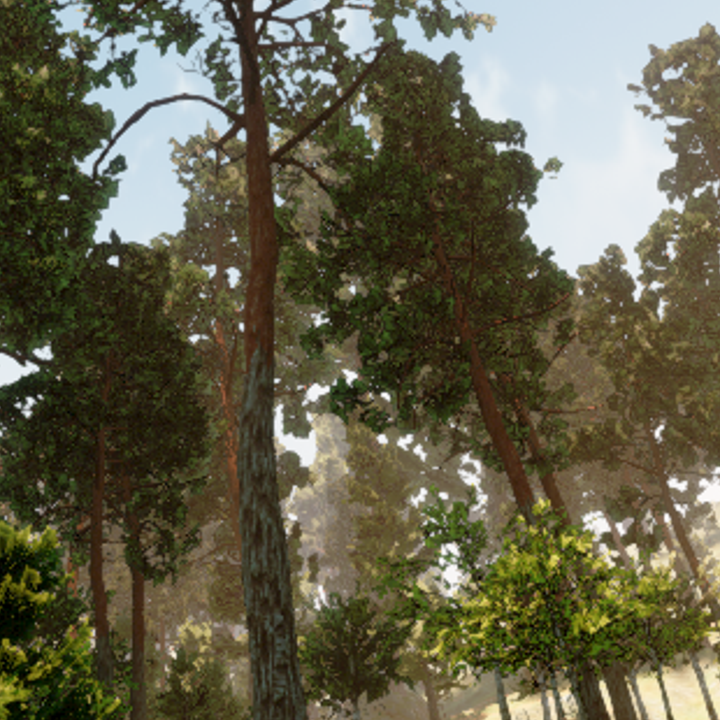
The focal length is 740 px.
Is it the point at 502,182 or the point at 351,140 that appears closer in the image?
the point at 502,182

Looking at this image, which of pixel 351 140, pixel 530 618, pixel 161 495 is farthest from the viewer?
pixel 161 495

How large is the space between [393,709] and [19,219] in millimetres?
47812

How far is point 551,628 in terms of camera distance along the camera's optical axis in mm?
17060

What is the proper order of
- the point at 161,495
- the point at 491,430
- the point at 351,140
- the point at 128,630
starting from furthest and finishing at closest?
the point at 128,630
the point at 161,495
the point at 351,140
the point at 491,430

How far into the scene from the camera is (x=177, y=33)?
3224 centimetres

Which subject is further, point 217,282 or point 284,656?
point 217,282

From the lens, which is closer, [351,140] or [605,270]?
[351,140]

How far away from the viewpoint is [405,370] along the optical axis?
24.2m

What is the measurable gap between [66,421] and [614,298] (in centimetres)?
2753

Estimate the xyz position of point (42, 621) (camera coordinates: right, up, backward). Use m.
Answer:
(-12.29, -10.26, -32.13)

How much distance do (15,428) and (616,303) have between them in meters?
29.2

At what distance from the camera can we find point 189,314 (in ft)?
150

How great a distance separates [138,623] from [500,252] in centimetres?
2117

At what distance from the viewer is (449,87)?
32.5 meters

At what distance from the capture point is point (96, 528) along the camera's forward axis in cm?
3054

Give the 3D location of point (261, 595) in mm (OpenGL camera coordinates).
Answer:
(-2663, -6708, -22365)

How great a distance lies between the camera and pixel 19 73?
34.0 meters

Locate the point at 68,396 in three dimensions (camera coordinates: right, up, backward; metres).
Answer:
(-10.95, -1.26, -30.48)

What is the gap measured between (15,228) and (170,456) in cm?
1127

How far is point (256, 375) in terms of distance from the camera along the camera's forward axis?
86.4ft

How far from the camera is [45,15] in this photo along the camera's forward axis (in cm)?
2776

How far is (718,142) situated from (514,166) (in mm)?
26130
